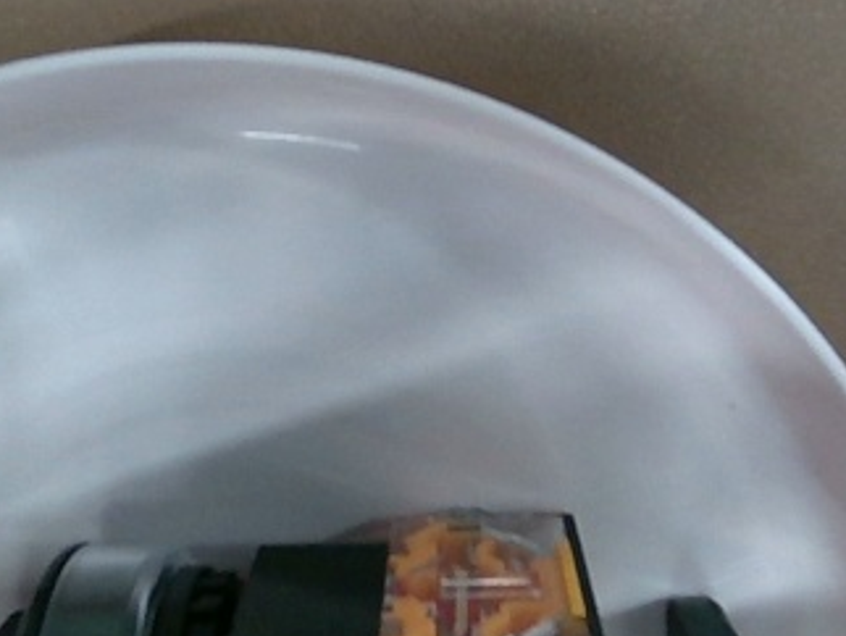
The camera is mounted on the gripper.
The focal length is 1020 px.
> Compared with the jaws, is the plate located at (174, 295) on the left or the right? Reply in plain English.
Left!
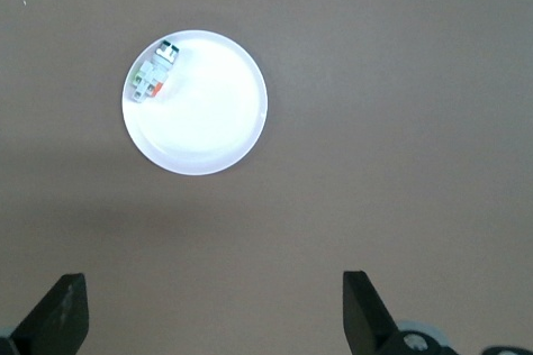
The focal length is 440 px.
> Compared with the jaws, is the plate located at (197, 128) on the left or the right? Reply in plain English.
Left!
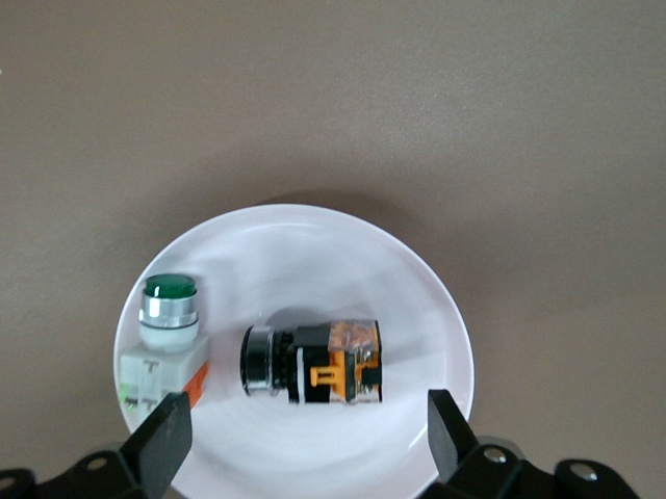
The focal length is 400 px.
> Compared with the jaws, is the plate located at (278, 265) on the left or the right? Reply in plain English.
Left!
